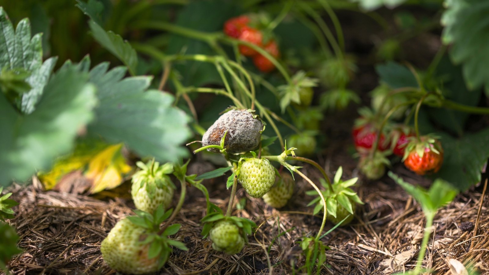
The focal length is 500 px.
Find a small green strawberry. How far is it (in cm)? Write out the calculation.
Position in the image: (140, 243)
Opposite edges: (104, 259), (179, 225)
Span in pixels = √((179 − 104)² + (259 − 225)²) = 82 px
Real span ≈ 3.7 cm
Depth = focal length × real span ÷ span in pixels = 500 × 3.7 ÷ 82 = 22.6 cm
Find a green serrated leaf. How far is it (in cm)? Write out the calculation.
Position in the image: (138, 115)
Opposite edges: (90, 76), (185, 154)
Span in pixels = √((185 − 90)² + (154 − 76)²) = 123 px
Real span ≈ 5.2 cm
Depth = focal length × real span ÷ span in pixels = 500 × 5.2 ÷ 123 = 21.1 cm
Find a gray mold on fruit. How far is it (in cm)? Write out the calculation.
Position in the image: (236, 131)
Opposite edges: (202, 137), (262, 127)
Span in pixels = √((262 − 202)² + (137 − 127)²) = 61 px
Real span ≈ 3.0 cm
Depth = focal length × real span ÷ span in pixels = 500 × 3.0 ÷ 61 = 24.6 cm
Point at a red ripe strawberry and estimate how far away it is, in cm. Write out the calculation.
Position in the image: (423, 155)
Opposite edges: (404, 162), (442, 149)
Span in pixels = √((442 − 404)² + (162 − 149)²) = 40 px
Real span ≈ 2.3 cm
Depth = focal length × real span ÷ span in pixels = 500 × 2.3 ÷ 40 = 28.8 cm
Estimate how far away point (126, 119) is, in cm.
21.1
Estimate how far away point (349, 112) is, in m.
0.393
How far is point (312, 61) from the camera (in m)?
0.404
